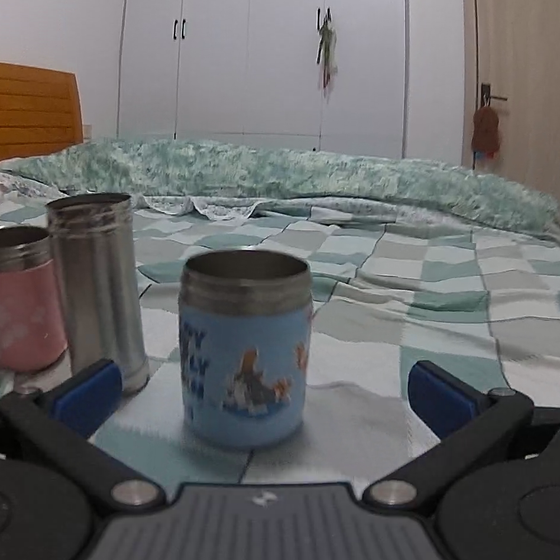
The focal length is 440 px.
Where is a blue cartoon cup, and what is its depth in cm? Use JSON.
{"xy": [247, 301], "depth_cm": 23.1}
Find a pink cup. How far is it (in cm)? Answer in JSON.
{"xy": [14, 285], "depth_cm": 30.1}
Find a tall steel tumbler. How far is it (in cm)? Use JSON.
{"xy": [89, 229], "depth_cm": 27.5}
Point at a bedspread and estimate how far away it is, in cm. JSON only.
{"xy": [497, 306], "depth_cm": 49.0}
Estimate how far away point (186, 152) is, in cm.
137.3
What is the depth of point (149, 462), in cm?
23.3
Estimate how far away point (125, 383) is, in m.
0.31
